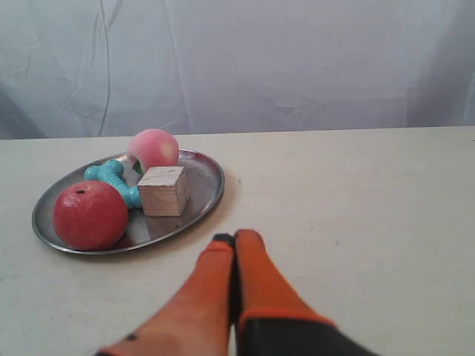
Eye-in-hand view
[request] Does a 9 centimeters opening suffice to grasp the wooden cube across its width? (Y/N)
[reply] Y
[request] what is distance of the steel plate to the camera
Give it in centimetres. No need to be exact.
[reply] 53 centimeters
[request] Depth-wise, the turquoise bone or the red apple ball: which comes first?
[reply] The red apple ball
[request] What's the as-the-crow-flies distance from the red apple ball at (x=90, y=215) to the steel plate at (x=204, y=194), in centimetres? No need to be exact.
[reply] 17 centimeters
